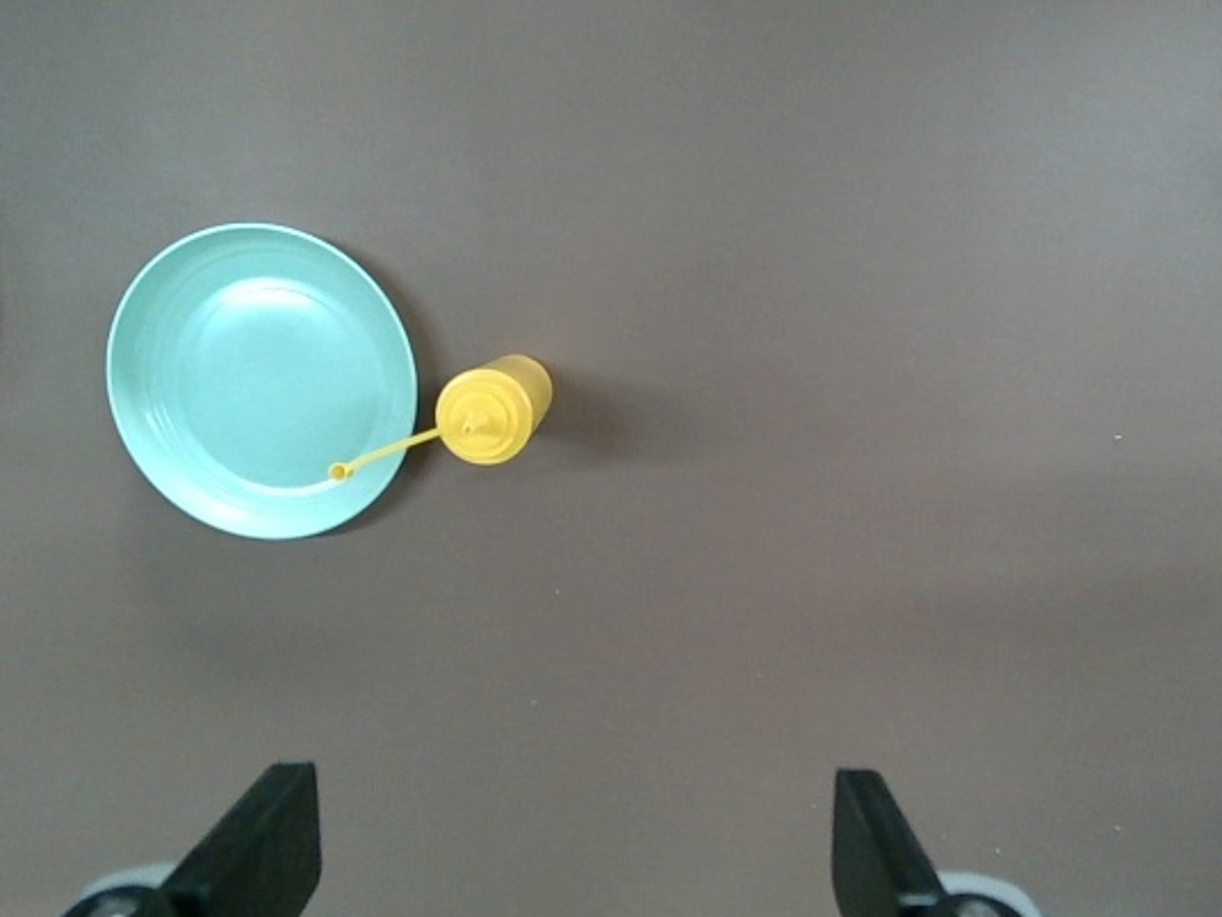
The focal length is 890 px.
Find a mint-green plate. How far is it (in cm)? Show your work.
Pixel: (258, 361)
Edges: (262, 224), (262, 537)
Size in pixels = 537 - 224 = 313 px
Real size ~ 19.8 cm
Depth = focal length * real size / size in pixels = 890 * 19.8 / 313 = 56.3 cm
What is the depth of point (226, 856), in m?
0.12
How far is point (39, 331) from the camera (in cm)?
57.5
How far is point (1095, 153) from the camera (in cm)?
53.8
